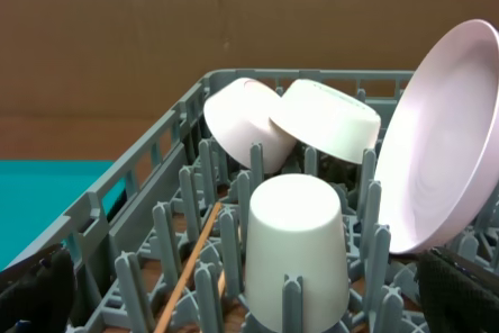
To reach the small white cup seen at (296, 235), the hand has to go right.
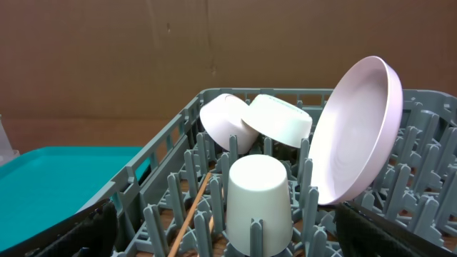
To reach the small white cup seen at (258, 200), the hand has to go right.
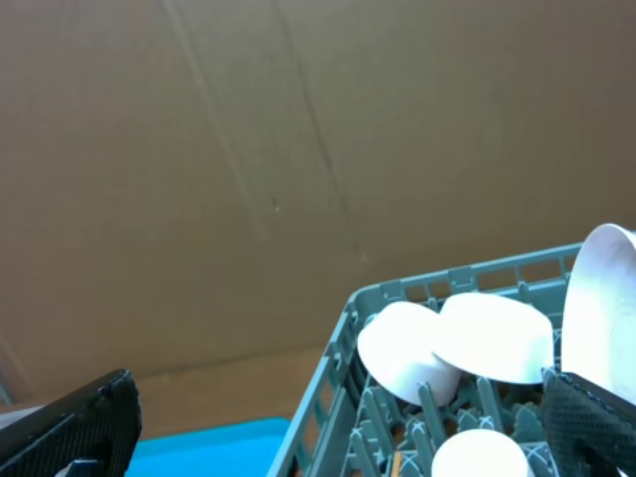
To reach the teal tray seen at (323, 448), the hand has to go left.
